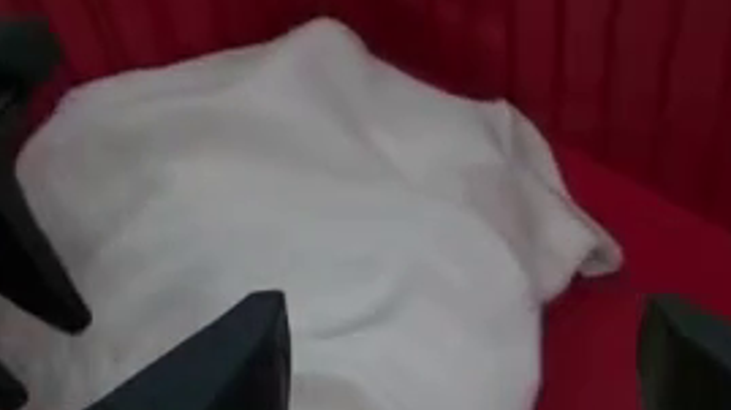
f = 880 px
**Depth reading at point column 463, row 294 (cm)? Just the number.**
36.7

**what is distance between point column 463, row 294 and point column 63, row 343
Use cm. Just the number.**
16.3

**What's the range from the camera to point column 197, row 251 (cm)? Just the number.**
38.3

